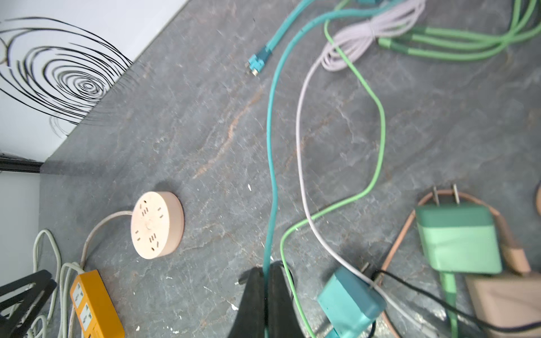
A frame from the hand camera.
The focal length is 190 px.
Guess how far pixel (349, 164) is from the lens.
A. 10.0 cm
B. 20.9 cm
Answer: B.
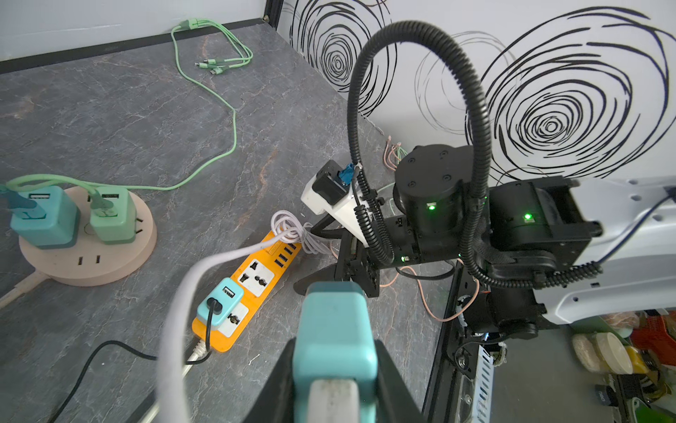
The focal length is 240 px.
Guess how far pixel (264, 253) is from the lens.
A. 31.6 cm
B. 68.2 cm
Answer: A.
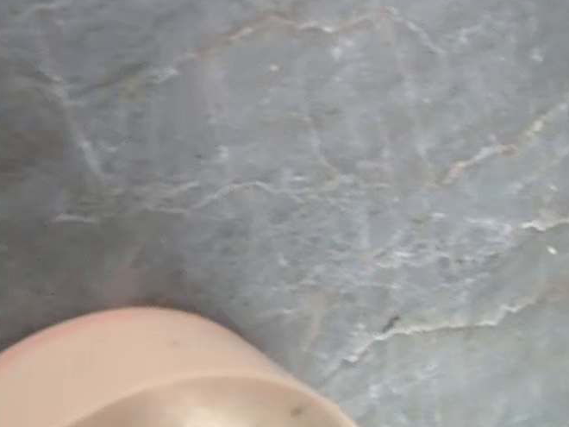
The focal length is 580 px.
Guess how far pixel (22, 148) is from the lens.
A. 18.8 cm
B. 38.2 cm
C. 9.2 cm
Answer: C.
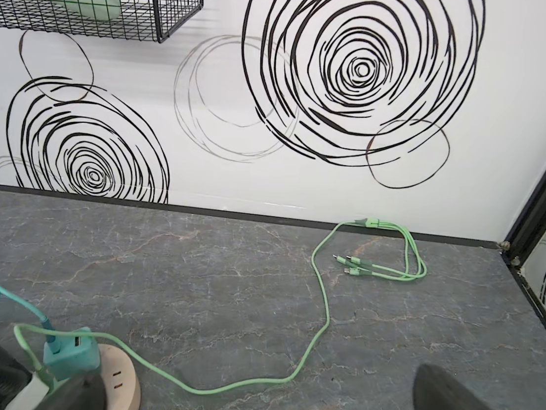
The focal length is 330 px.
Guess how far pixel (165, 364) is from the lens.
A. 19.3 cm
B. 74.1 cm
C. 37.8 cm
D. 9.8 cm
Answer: C.
